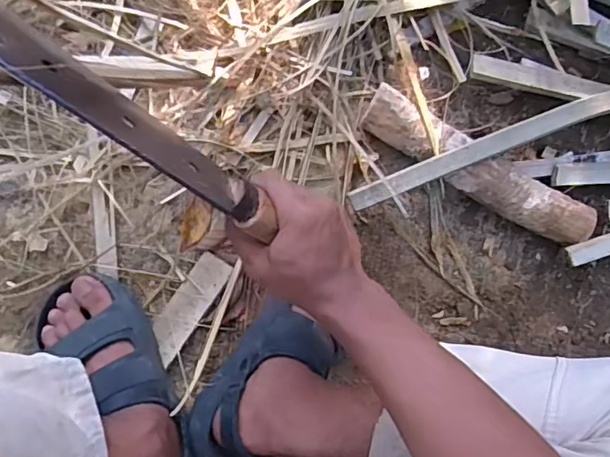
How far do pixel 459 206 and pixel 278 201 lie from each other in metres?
0.358

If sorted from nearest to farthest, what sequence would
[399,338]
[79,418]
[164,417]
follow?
[399,338]
[79,418]
[164,417]

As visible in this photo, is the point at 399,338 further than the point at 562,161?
No

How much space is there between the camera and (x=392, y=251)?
68.0 cm

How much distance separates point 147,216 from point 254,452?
0.290 meters

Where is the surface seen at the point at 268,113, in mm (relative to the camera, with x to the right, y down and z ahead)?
(-43, -140, 663)

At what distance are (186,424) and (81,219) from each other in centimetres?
26.0

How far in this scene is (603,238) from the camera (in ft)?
2.124

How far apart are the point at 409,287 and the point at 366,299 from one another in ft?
0.879

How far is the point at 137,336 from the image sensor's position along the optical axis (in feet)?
1.953

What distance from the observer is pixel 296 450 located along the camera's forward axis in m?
0.523

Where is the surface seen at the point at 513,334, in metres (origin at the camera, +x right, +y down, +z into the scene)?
(0.270, 0.137, 0.682)

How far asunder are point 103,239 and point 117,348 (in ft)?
0.440

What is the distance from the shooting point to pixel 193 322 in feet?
2.101

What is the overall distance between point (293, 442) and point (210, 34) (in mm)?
474

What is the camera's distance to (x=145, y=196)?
2.133 ft

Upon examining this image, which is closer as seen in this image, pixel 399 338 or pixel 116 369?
pixel 399 338

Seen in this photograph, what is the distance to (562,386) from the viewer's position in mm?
450

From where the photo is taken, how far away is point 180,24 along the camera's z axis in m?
0.663

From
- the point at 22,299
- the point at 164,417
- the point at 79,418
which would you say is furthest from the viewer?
the point at 22,299

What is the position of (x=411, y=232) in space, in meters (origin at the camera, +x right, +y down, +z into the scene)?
(0.136, 0.005, 0.684)

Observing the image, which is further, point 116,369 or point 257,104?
point 257,104

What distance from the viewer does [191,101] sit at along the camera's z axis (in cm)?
66.1
